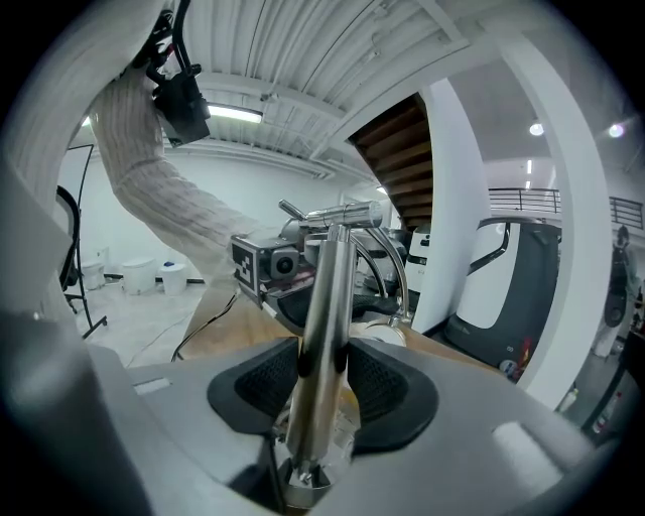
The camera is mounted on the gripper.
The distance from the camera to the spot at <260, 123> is 5.4 ft.
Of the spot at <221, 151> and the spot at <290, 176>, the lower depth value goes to the spot at <221, 151>.
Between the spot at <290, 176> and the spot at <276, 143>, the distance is 2.4 ft.
